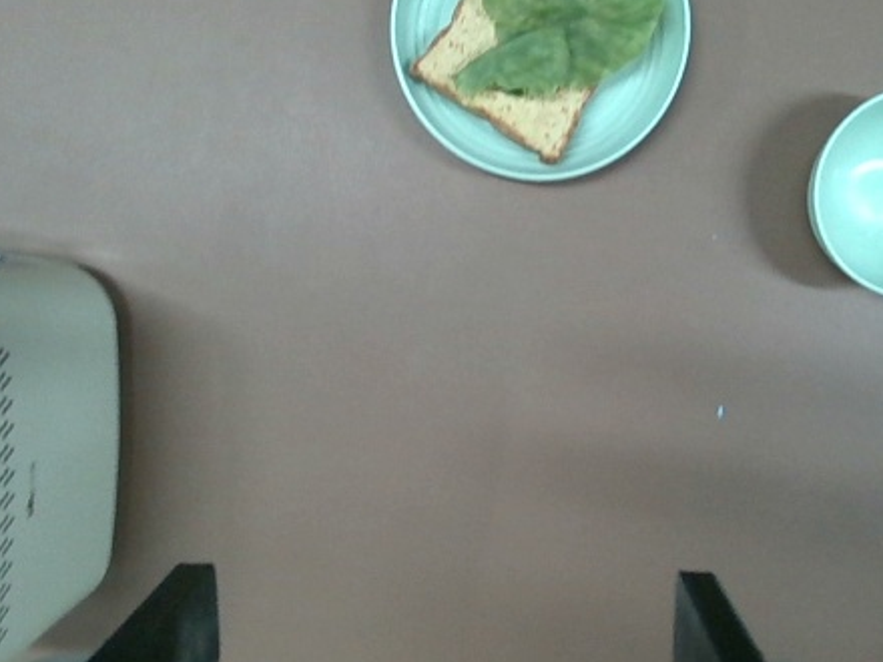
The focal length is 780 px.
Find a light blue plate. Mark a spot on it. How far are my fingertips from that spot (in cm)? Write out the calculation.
Where the fingertips would meet: pixel (447, 613), depth: about 16.4 cm
Light blue plate: pixel (625, 109), depth: about 53.6 cm
Forward = object depth - fingertip depth = 53.6 - 16.4 = 37.2 cm
Right of the fingertips: about 9.9 cm
Down from the fingertips: about -20.7 cm
Distance = sqrt(forward^2 + right^2 + down^2) = sqrt(37.2^2 + 9.9^2 + (-20.7)^2) = 43.7 cm
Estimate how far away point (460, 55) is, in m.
0.520
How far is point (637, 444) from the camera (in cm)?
56.3
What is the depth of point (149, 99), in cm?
54.4
